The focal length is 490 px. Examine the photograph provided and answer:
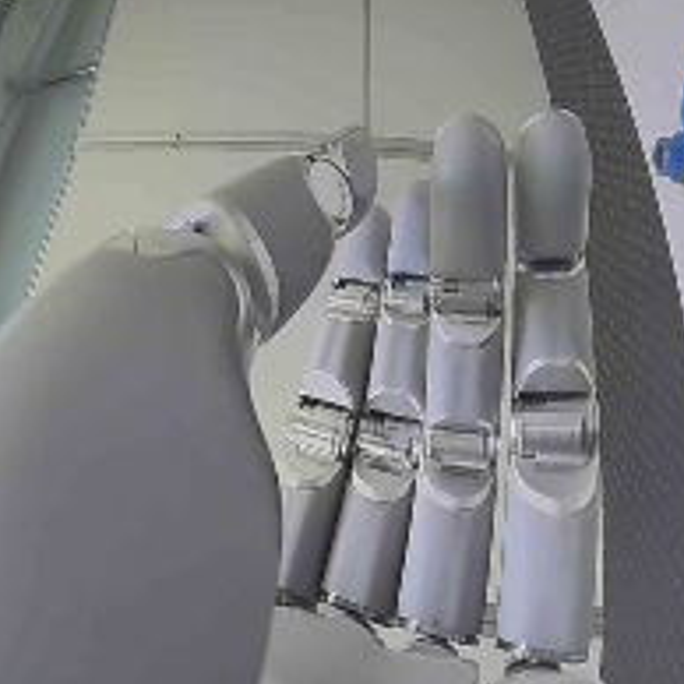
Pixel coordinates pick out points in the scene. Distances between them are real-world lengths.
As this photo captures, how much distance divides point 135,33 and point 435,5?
897mm

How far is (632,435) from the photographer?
0.305 m

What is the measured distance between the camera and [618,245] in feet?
1.078

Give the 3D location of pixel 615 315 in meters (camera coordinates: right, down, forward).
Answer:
(0.209, -0.015, 0.339)

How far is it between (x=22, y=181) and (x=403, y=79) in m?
1.309

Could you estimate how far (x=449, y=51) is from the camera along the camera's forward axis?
1219 mm

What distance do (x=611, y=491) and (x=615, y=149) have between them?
198 millimetres

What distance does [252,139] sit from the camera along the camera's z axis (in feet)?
3.860

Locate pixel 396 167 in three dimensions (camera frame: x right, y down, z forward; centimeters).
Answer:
(14.2, -34.2, 115.8)

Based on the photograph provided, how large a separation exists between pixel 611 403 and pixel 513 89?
1046mm

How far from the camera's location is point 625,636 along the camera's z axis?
0.280 m

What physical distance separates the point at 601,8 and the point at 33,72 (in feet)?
6.486

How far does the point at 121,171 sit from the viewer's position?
1.163 meters

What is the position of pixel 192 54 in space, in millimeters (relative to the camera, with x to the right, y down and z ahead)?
(-415, -680, 1245)

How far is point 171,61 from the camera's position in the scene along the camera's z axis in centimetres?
124.2

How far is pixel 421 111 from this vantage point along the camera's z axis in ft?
3.921

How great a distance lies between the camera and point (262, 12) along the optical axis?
49.50 inches
